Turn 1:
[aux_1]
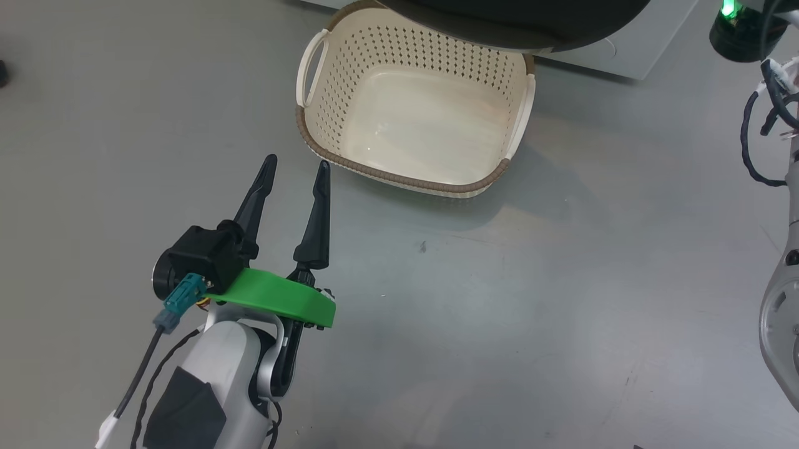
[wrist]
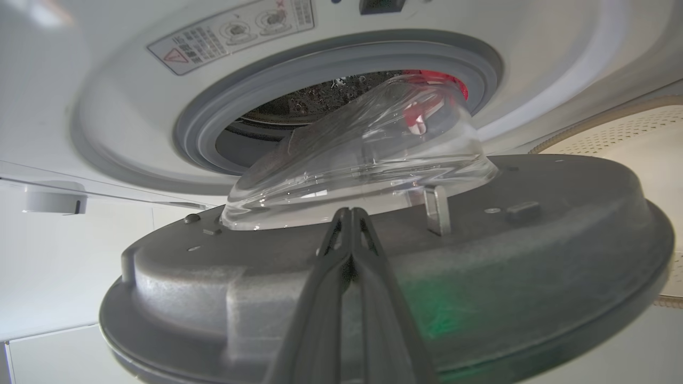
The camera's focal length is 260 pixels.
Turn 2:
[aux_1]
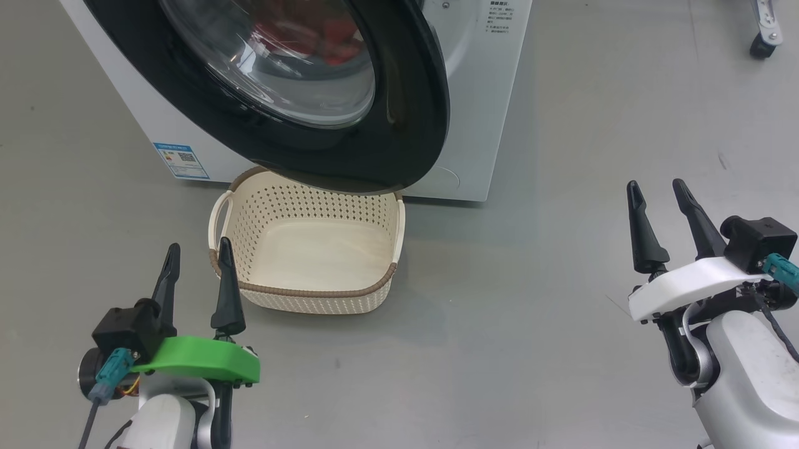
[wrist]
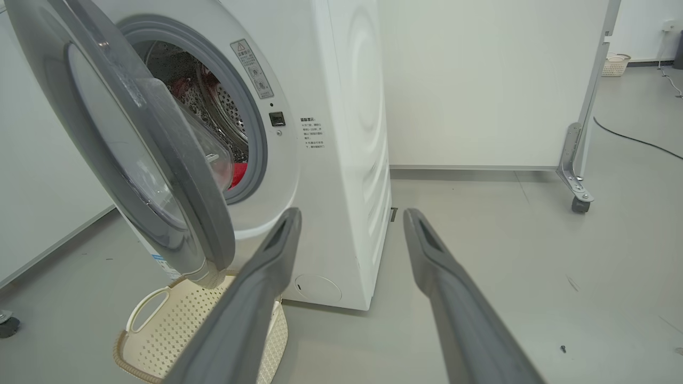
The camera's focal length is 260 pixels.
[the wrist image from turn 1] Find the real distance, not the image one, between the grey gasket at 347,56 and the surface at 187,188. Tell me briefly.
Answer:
roughly 0.261 meters
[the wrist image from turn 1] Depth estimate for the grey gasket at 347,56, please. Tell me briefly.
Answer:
Around 0.139 meters.
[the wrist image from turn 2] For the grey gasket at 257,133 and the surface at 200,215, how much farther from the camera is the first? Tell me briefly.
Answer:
The gap is 0.131 meters.
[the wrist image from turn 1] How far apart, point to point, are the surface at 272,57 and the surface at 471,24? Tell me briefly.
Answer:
Estimated: 0.098 meters.
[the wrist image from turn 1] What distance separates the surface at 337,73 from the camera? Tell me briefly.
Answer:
Its depth is about 0.149 meters.
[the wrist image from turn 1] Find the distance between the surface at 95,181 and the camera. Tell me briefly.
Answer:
Approximately 0.233 meters.
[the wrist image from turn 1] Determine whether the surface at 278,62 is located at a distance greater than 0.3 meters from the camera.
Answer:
No.
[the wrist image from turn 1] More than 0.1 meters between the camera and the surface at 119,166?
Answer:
Yes.
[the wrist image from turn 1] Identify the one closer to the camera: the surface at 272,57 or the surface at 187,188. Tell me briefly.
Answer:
The closer one is the surface at 272,57.
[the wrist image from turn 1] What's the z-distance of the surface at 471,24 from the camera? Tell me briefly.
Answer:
The surface at 471,24 sits about 0.124 meters away.
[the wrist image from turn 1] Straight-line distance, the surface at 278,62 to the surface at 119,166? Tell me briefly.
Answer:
Somewhere around 0.186 meters.
